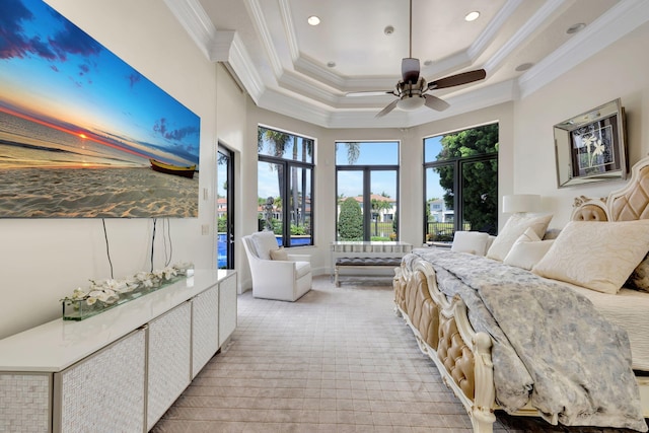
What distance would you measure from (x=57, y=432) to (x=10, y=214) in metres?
0.94

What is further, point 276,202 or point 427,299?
point 276,202

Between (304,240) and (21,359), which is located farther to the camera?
(304,240)

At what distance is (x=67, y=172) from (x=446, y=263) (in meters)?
2.57

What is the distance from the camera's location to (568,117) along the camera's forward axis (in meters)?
3.53

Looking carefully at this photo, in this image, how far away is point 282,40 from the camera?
366 centimetres

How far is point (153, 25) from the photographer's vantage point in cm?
228

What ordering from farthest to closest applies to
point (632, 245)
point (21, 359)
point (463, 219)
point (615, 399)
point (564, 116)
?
point (463, 219)
point (564, 116)
point (632, 245)
point (615, 399)
point (21, 359)

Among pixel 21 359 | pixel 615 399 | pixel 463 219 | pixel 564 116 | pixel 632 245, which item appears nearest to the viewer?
pixel 21 359

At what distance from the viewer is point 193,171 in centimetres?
280

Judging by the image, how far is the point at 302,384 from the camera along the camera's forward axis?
207 cm

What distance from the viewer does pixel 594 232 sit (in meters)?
2.11

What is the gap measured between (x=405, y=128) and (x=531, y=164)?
2.48 meters

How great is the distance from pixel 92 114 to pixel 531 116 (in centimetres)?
523

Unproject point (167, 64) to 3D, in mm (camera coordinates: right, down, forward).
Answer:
(-1369, -1329, 2465)

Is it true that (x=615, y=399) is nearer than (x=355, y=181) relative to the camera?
Yes

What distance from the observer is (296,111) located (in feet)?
17.6

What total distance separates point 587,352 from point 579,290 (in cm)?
56

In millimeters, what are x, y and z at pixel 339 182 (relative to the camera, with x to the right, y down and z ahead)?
(328, -768, 6285)

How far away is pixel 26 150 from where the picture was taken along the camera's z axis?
1312mm

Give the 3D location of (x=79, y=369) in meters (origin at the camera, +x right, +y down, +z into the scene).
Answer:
(-0.92, 0.58, 1.06)

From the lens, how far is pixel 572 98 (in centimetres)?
350

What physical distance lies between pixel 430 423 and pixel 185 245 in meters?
2.50
